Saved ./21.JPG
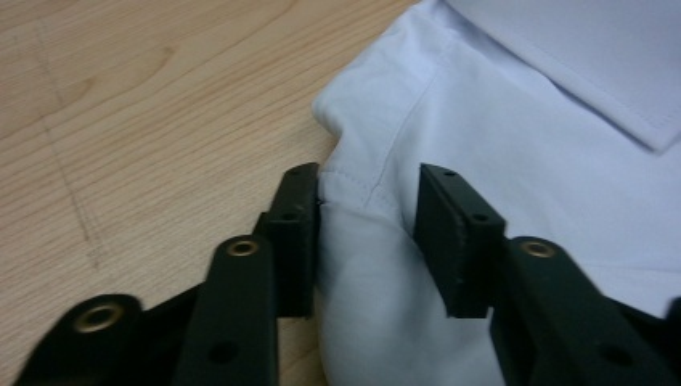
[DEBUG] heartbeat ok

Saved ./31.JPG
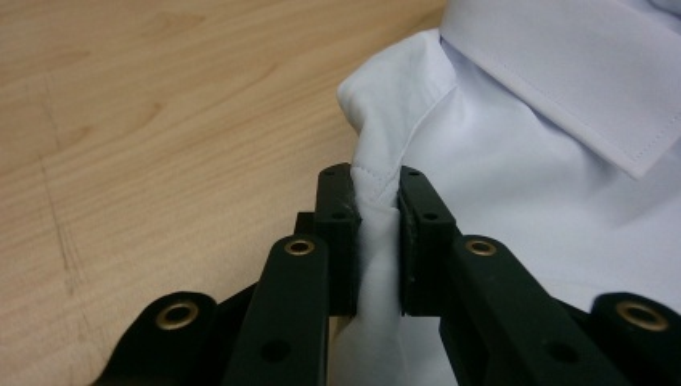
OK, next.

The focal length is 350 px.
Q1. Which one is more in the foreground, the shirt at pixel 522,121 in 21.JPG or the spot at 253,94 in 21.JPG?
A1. shirt at pixel 522,121 in 21.JPG

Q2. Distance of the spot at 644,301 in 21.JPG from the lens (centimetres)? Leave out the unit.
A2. 8.5

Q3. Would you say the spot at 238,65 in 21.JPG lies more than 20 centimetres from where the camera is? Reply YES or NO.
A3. NO.

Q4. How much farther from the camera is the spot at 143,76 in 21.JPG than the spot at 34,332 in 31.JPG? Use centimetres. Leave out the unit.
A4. 2.6

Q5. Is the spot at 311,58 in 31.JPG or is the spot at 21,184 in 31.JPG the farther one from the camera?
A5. spot at 311,58 in 31.JPG

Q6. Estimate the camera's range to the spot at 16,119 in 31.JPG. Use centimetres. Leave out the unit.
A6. 16.0

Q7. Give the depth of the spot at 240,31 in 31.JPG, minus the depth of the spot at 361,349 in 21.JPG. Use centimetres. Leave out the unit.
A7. 12.8

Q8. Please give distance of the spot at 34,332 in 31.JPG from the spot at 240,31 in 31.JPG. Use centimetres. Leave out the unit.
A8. 17.5

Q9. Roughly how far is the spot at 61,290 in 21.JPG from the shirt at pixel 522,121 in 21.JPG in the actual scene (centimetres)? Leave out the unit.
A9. 14.9

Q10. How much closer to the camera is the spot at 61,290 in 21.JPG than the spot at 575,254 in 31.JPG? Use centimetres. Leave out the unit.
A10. 2.5

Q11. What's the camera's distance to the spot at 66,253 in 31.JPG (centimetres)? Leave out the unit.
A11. 12.8

